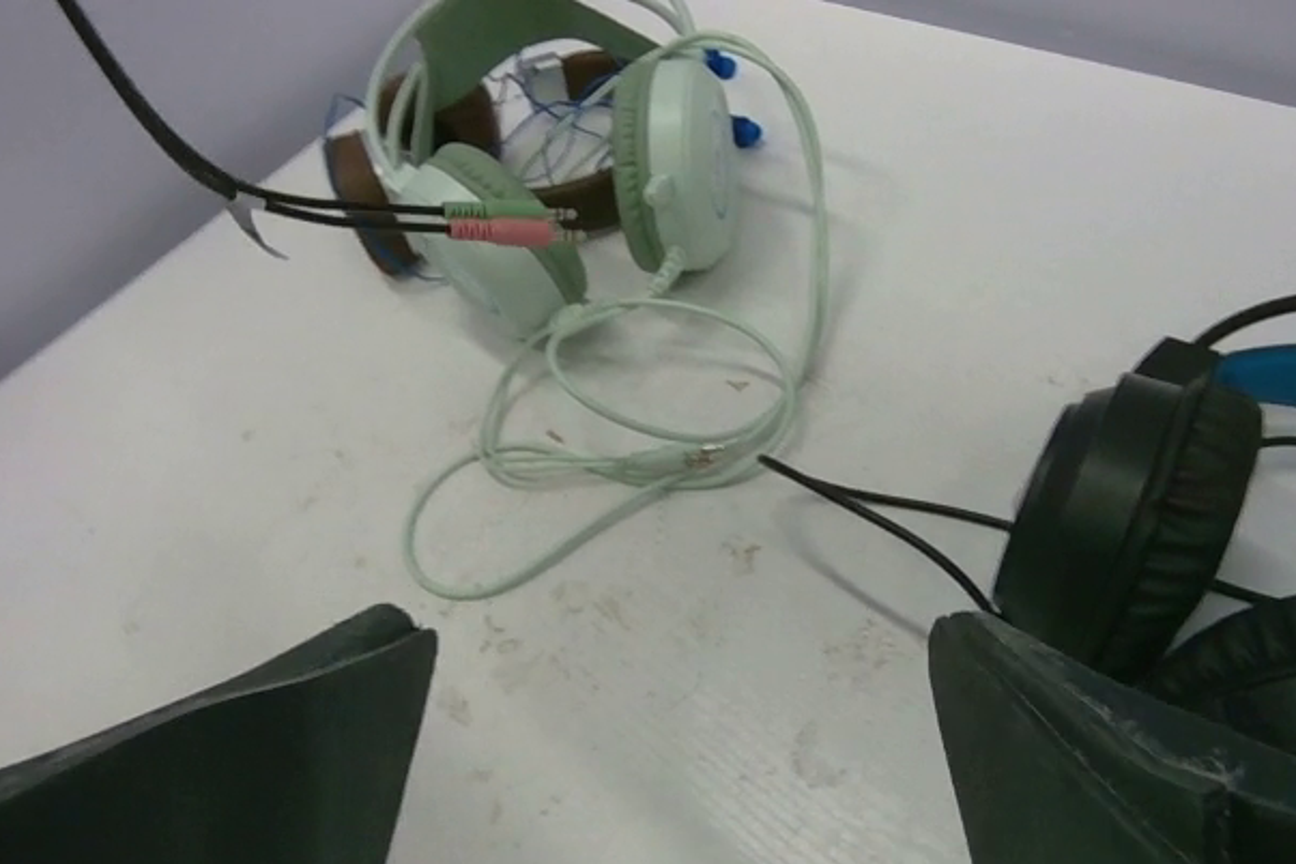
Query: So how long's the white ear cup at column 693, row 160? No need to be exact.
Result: ~96 mm
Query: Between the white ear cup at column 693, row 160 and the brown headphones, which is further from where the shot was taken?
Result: the brown headphones
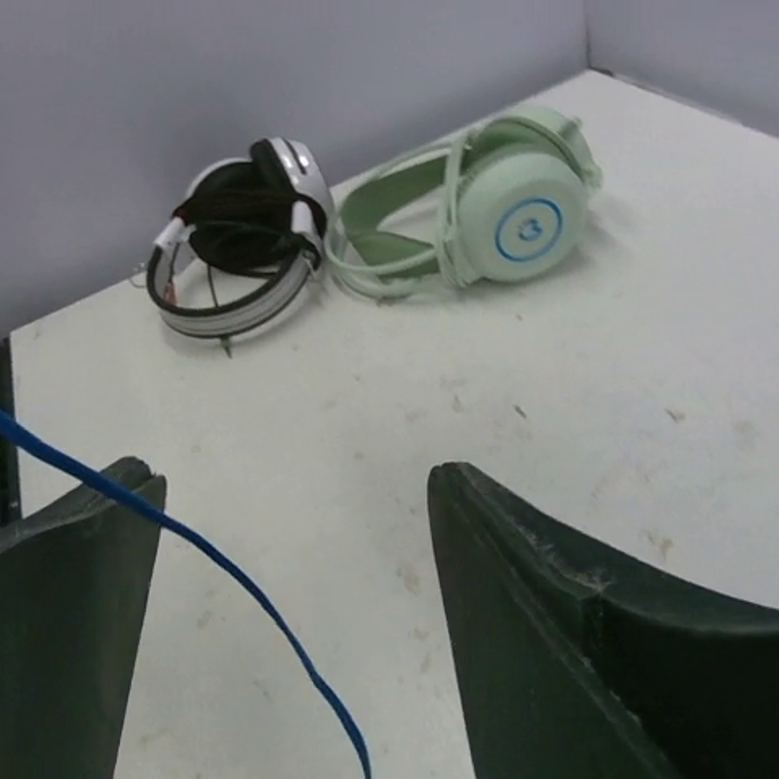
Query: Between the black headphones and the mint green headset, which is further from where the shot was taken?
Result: the black headphones
